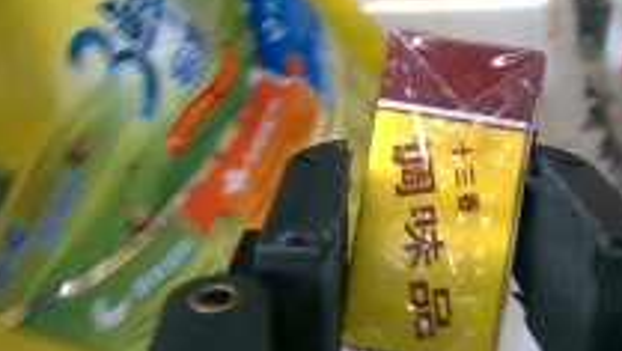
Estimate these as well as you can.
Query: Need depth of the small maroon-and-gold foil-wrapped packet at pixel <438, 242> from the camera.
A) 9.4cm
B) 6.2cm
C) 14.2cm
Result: A
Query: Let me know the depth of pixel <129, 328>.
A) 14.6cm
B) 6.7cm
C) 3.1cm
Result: A
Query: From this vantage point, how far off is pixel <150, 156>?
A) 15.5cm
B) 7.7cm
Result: A
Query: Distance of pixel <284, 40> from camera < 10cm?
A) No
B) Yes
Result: A
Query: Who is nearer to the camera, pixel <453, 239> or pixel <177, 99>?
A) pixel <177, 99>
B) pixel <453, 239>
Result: B
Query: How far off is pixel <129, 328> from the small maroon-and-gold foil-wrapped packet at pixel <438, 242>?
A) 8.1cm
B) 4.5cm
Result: A
